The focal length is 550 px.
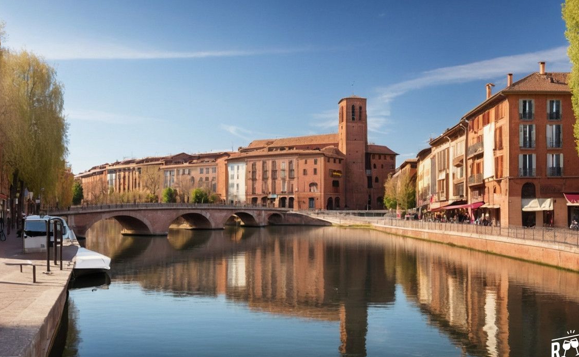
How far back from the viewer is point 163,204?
71.4 m

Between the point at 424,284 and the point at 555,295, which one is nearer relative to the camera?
the point at 555,295

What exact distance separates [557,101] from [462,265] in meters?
19.3

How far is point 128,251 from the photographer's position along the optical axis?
4846cm

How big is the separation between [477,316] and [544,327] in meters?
2.44

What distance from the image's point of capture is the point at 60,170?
164ft

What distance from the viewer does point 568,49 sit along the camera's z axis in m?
30.3

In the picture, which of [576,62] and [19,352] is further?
[576,62]

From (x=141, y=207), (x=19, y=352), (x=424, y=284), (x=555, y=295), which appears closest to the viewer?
(x=19, y=352)

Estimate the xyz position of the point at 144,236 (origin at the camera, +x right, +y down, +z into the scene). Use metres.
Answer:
(-18.27, 7.37, 69.16)

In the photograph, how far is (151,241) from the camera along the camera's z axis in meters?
61.3

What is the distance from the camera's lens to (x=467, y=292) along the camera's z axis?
82.5 ft

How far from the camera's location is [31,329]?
1102cm

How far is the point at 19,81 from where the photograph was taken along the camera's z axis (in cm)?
4172

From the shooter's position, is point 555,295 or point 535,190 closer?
point 555,295

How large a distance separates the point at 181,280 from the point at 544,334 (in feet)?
61.8

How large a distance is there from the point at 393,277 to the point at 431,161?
50.2m

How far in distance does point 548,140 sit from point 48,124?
39.8 meters

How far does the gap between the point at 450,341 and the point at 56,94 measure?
37.5m

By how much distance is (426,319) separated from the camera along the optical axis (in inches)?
783

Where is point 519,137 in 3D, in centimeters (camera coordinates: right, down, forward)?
(1899, -337, 4525)

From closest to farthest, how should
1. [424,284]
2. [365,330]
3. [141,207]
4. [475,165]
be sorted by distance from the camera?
1. [365,330]
2. [424,284]
3. [475,165]
4. [141,207]

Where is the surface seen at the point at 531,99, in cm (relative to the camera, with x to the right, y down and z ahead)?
(1988, -646, 4505)
